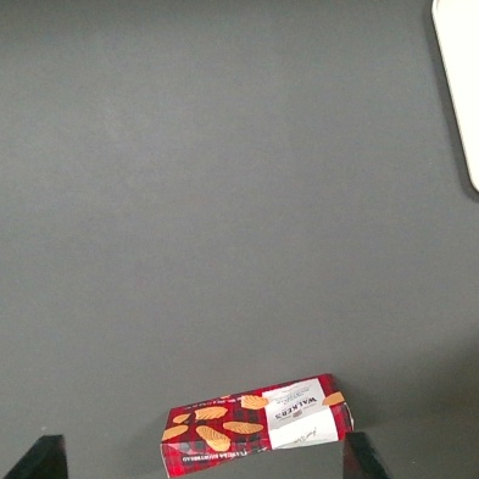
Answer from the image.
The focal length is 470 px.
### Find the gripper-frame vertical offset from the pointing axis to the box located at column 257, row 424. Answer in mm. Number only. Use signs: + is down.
164

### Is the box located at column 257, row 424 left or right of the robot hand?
right

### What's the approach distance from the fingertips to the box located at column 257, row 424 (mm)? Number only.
349

